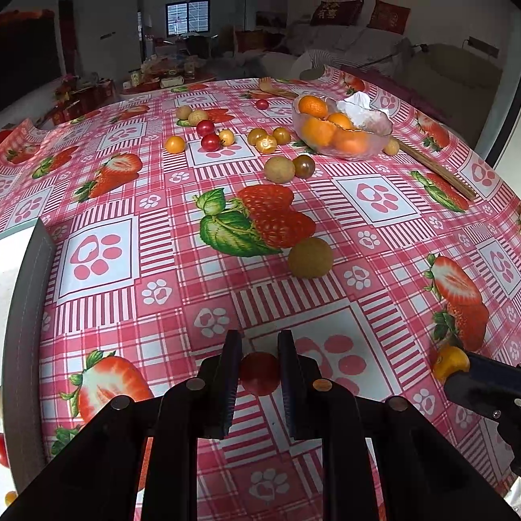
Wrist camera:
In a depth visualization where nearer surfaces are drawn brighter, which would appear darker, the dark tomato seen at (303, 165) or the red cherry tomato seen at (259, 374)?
the dark tomato

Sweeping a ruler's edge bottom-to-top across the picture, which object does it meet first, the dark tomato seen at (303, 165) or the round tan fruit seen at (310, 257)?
the round tan fruit

